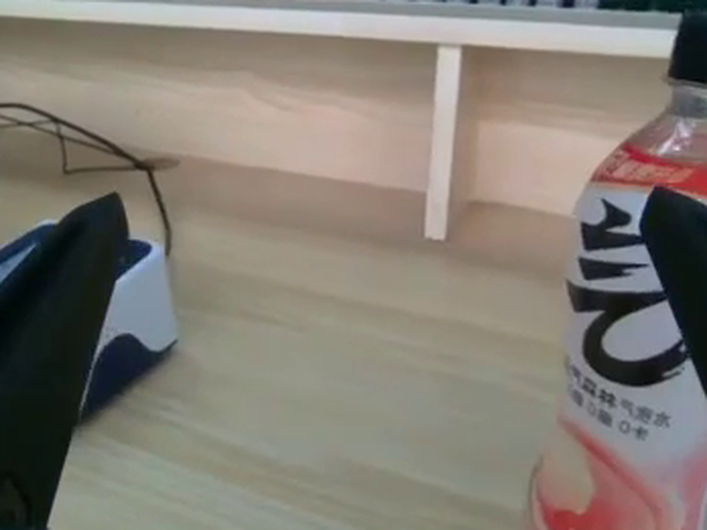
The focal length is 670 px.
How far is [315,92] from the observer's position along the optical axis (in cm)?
66.7

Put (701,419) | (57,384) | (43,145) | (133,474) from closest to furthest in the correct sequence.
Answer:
(57,384) → (701,419) → (133,474) → (43,145)

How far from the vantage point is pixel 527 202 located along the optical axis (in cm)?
61.7

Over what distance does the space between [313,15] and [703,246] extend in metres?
0.48

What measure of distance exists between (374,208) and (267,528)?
0.38 meters

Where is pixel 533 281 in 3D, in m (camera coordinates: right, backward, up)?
(0.131, -0.494, -0.011)

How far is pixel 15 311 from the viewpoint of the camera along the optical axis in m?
0.09

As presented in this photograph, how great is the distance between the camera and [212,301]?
472mm

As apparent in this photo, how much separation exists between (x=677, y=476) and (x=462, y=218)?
0.41m

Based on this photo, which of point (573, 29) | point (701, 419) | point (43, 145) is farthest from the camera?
point (43, 145)

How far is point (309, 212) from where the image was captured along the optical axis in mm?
618

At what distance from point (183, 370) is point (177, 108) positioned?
0.44 meters

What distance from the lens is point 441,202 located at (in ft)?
1.84

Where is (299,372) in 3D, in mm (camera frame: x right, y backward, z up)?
(-32, -394, -62)

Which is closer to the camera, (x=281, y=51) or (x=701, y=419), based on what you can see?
(x=701, y=419)

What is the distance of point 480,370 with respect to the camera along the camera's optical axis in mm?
395

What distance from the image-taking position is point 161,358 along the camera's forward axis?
16.12 inches

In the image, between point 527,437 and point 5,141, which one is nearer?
point 527,437

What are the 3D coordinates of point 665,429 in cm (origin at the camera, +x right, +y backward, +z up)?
(8.7, -19.0, -4.6)

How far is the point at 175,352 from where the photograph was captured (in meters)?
0.42

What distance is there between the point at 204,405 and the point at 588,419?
0.23 m

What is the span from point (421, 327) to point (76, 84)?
1.926 ft
